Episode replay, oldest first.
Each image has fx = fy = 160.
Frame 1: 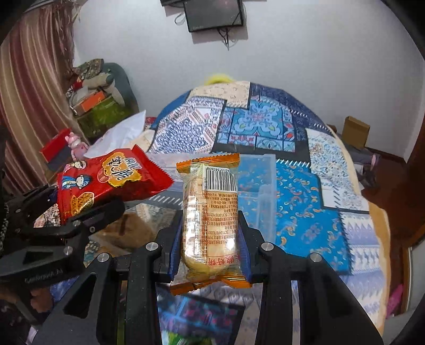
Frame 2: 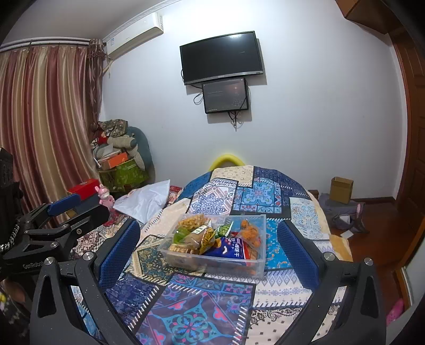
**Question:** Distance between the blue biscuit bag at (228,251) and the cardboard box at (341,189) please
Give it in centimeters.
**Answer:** around 124.1 centimetres

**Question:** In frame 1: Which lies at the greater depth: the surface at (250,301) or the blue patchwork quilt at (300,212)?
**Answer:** the blue patchwork quilt at (300,212)

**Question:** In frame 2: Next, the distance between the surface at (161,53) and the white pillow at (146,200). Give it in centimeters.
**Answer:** around 151.4 centimetres

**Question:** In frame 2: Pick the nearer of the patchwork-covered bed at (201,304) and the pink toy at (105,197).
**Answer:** the patchwork-covered bed

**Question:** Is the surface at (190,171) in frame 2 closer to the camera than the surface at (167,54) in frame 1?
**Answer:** nope

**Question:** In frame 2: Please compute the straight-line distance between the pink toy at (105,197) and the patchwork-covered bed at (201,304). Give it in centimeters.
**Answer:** around 105.9 centimetres

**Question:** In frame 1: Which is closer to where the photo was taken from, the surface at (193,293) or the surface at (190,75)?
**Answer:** the surface at (193,293)

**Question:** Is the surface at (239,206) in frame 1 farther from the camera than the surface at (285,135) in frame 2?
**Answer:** nope

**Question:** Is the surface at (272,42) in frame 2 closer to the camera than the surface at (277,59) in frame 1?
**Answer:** nope

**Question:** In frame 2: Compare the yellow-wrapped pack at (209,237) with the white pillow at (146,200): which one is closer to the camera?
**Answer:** the yellow-wrapped pack

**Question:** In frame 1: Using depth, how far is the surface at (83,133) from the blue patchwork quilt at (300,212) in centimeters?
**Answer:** around 188.0 centimetres

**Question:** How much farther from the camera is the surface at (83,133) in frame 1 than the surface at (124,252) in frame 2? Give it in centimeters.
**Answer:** 123.5 centimetres

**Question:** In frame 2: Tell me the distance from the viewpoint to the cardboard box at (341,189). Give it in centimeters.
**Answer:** around 100.8 centimetres

